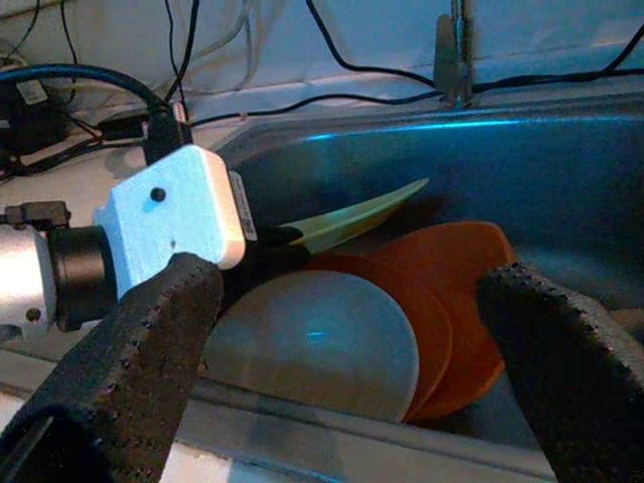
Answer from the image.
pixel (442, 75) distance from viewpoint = 41.4 cm
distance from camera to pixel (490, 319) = 9.7 cm
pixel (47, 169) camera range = 56.6 cm
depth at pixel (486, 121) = 40.5 cm
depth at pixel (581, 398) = 6.9 cm
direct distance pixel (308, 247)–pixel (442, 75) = 25.7 cm
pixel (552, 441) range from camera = 7.7 cm
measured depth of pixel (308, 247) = 28.3 cm
